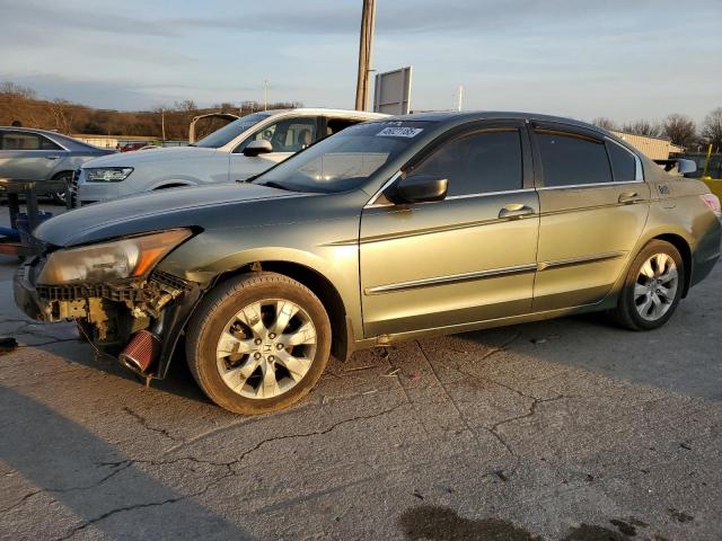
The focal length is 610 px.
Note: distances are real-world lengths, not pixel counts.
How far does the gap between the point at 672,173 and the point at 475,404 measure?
9.60ft

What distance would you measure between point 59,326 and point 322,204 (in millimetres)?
2657

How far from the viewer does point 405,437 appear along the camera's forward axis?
311 centimetres

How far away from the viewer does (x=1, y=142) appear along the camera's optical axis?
41.1 feet

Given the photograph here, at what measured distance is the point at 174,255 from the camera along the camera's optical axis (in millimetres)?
3168

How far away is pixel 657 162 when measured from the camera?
5.50 meters

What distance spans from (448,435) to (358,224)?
126 centimetres

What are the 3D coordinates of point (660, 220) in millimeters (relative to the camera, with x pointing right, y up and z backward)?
(2288, 383, -4629)

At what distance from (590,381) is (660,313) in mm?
1393

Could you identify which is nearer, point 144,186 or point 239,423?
point 239,423

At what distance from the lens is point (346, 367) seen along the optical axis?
407cm

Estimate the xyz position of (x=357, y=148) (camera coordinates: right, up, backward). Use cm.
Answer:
(-3, 85, -421)

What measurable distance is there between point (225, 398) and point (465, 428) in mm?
1293

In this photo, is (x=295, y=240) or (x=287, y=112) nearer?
(x=295, y=240)

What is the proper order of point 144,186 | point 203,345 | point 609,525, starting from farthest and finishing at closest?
point 144,186 → point 203,345 → point 609,525

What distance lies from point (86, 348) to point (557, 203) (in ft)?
11.3

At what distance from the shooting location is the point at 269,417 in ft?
10.9

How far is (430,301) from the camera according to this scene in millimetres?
3701

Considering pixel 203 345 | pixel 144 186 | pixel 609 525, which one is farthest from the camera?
pixel 144 186

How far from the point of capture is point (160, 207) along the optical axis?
3467 millimetres

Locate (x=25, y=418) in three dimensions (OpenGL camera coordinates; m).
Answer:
(-1.79, -0.79, -3.24)

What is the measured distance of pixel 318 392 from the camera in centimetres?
367
